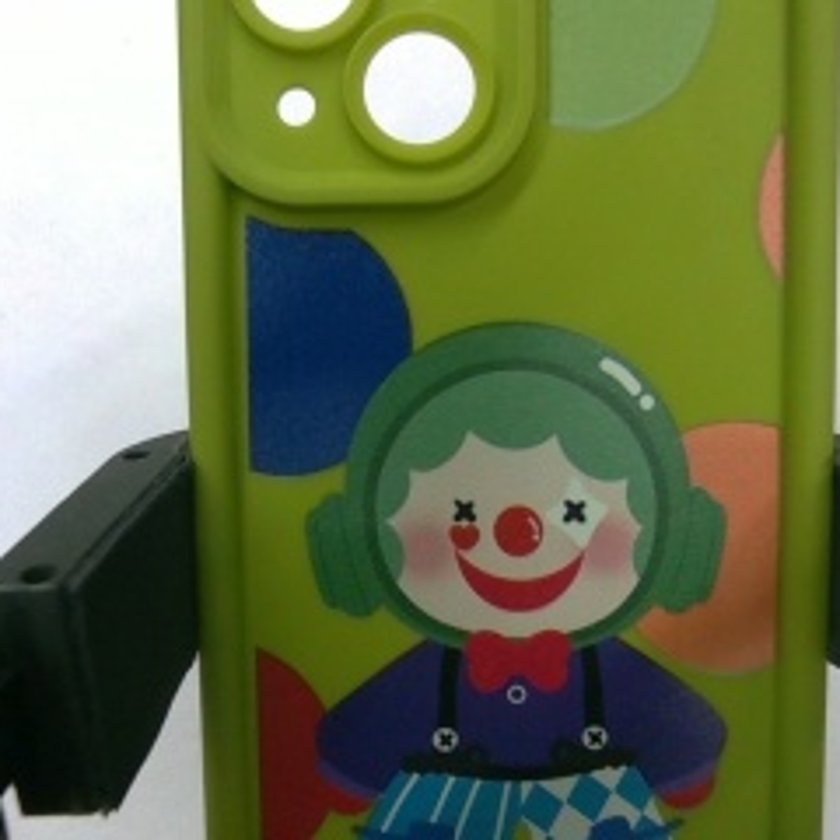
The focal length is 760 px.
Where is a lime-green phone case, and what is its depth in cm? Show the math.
Pixel: (509, 183)
Opposite edges: (194, 420), (827, 420)
Size in pixels = 827 - 194 = 633 px
Physical size ≈ 6.8 cm
Depth = focal length × physical size / size in pixels = 760 × 6.8 / 633 = 8.2 cm
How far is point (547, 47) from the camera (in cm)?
7.7
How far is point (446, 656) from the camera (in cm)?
8.2
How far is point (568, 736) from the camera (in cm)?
8.3
